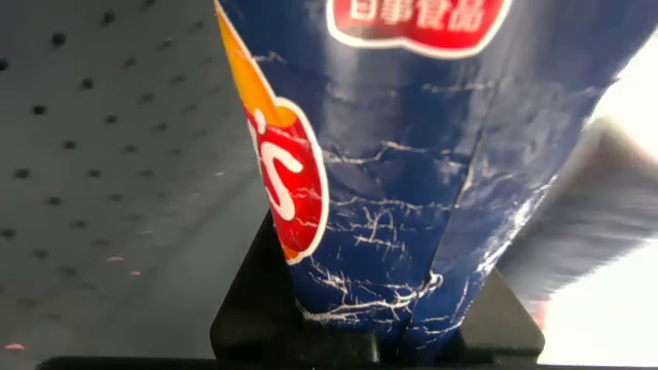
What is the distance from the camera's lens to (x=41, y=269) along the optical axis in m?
0.197

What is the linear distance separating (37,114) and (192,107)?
95mm

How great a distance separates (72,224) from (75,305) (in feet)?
0.223

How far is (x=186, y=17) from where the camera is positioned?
0.205m

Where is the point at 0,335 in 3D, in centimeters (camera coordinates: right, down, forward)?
(-19.1, 8.3, 19.3)

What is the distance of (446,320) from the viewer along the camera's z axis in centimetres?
6.8

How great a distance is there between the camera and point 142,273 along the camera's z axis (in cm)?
27.1

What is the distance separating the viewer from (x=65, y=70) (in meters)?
0.159

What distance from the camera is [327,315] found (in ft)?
0.226

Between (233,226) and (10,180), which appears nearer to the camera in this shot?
(10,180)

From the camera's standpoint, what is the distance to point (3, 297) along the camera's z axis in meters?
0.184

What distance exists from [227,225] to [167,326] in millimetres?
96

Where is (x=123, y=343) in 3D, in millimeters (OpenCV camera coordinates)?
(-154, 113, 248)

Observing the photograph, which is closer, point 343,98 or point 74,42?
point 343,98

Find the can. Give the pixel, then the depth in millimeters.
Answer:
(410,185), 48 millimeters

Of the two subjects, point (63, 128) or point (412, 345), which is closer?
point (412, 345)

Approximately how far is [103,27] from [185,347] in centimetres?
21.5

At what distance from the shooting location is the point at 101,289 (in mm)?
242
